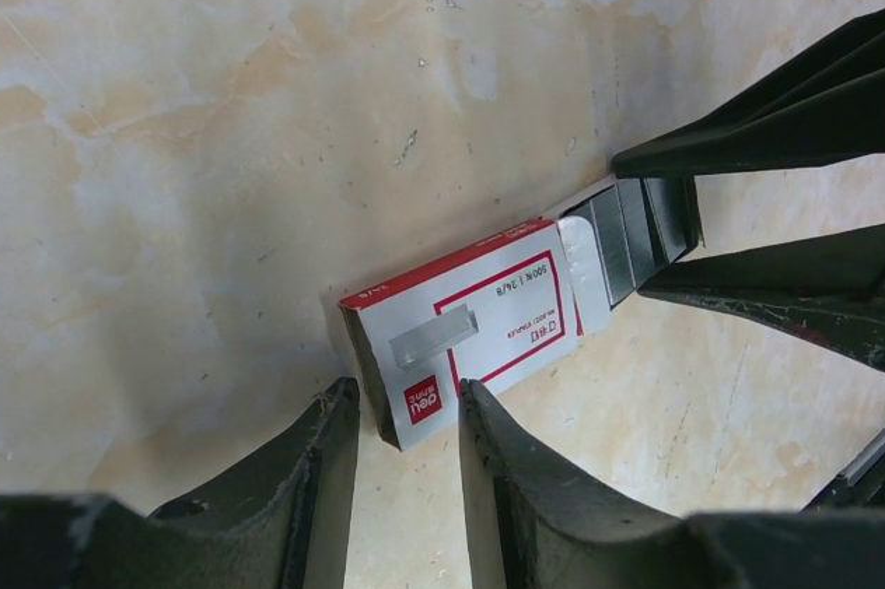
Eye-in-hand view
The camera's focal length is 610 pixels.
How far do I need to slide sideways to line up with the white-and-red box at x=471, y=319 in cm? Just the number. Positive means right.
1.7
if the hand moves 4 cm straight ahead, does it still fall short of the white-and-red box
No.
